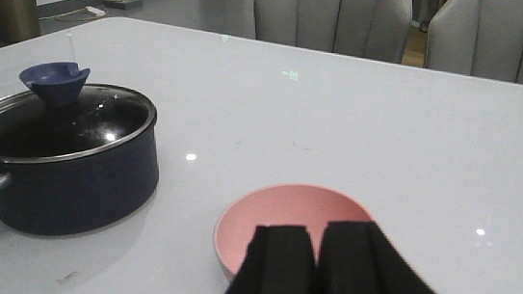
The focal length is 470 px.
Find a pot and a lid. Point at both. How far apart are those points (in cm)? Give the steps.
Pot: pixel (80, 167), depth ~ 41.8 cm
Lid: pixel (39, 133), depth ~ 43.5 cm
Gap in the image plane ~ 5.3 cm
Depth gap = 43.5 - 41.8 = 1.7 cm
Total distance = sqrt(gap in the image plane**2 + depth gap**2) = sqrt(5.3**2 + 1.7**2) = 5.6 cm
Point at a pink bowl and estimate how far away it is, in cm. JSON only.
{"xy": [306, 205], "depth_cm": 44.3}
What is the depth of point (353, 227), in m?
0.110
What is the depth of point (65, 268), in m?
0.418
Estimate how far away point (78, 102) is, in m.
0.474
